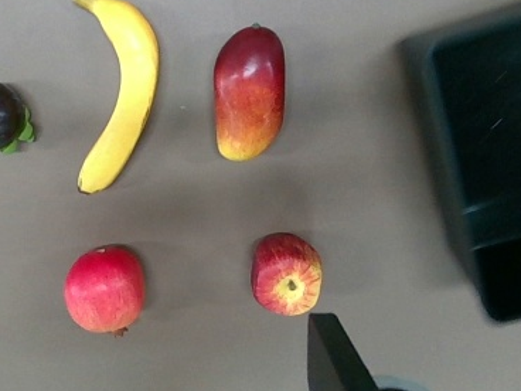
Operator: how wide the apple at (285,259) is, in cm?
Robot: 6.4 cm
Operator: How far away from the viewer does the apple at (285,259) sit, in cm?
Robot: 49.7 cm
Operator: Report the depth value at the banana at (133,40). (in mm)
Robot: 483 mm
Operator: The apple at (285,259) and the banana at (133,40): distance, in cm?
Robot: 24.0 cm
